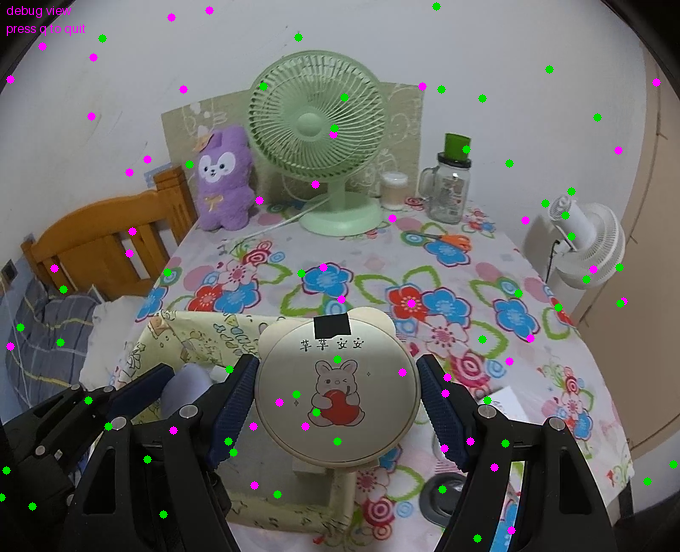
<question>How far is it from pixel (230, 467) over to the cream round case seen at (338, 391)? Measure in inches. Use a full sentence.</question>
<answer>The distance of pixel (230, 467) from the cream round case seen at (338, 391) is about 7.0 inches.</answer>
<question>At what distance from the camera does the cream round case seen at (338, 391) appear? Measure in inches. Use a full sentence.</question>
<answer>The distance from the camera to the cream round case seen at (338, 391) is 4.1 inches.</answer>
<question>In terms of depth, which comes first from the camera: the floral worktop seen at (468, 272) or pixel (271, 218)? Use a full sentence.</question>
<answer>From the camera's viewpoint, the closer of the floral worktop seen at (468, 272) and pixel (271, 218) is the floral worktop seen at (468, 272).</answer>
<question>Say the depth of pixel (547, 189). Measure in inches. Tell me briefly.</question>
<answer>Along the camera's viewing axis, pixel (547, 189) is 22.8 inches out.</answer>
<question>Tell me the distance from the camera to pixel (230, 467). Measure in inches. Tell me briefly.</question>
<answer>Pixel (230, 467) sits 7.4 inches from the camera.</answer>
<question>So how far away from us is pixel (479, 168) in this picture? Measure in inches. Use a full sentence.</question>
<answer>From where the picture was taken, pixel (479, 168) is about 21.8 inches away.</answer>
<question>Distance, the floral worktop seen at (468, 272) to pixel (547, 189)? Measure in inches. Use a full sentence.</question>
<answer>The vector from the floral worktop seen at (468, 272) to pixel (547, 189) has a length of 22.3 inches.</answer>
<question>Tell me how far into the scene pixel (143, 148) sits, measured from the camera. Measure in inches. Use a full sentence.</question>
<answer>From where the picture was taken, pixel (143, 148) is about 17.3 inches away.</answer>
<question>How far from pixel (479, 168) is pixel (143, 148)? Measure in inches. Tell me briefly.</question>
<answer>Pixel (143, 148) and pixel (479, 168) sit about 33.6 inches from each other.</answer>
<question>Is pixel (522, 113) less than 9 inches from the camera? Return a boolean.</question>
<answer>false</answer>
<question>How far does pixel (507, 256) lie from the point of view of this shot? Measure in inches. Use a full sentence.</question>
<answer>The estimated depth of pixel (507, 256) from the camera is 16.6 inches.</answer>
